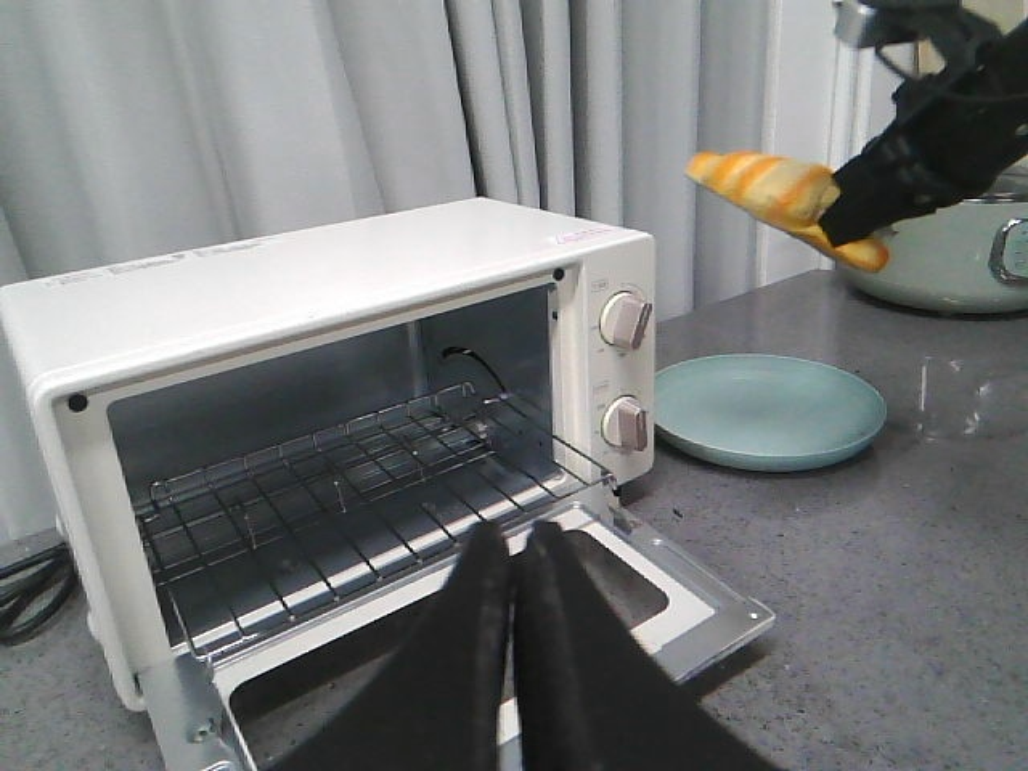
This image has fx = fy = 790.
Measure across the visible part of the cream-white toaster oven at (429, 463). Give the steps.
Physical span: about 33.8 cm
Endpoints: (67, 540), (649, 417)
Apparent span = sqrt((649 - 67)^2 + (540 - 417)^2) = 595 px
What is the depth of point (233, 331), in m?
0.376
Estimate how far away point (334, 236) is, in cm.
55.5
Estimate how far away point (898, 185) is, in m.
0.453
